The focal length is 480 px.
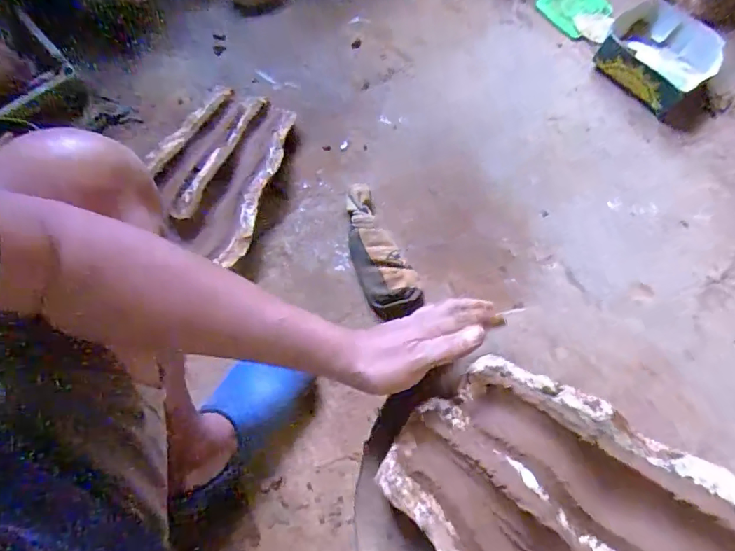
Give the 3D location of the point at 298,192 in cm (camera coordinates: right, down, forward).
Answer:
(-12.2, -14.9, 84.7)

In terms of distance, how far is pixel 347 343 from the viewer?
0.409 meters

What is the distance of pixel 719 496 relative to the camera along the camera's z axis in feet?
1.336

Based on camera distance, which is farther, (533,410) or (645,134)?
(645,134)

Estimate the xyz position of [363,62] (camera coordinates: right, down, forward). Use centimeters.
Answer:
(-0.8, -44.9, 99.0)

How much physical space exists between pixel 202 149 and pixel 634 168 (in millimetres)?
904

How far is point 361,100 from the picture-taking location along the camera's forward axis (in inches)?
37.37

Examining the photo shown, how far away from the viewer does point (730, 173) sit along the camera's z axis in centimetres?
93.1

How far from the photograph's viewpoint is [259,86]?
1034mm

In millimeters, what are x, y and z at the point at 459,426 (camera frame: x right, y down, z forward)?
(82, 134, 434)

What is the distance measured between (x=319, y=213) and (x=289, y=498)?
1.514 feet

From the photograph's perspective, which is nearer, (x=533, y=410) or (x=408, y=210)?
(x=533, y=410)

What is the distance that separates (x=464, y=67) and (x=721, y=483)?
888 mm

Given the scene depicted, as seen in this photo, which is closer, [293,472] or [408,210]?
[293,472]

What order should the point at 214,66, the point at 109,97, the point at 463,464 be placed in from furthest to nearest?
the point at 214,66
the point at 109,97
the point at 463,464

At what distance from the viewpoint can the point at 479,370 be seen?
45.1cm

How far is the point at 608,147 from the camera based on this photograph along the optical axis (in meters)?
1.056

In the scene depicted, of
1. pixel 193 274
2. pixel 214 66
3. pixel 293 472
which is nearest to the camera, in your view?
pixel 193 274

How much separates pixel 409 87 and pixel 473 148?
19.7 cm

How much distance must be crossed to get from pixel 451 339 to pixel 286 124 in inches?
23.96

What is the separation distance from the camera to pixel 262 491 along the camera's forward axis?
71.7 cm

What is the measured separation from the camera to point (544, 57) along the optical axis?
3.312ft

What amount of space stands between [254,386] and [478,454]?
1.280 feet
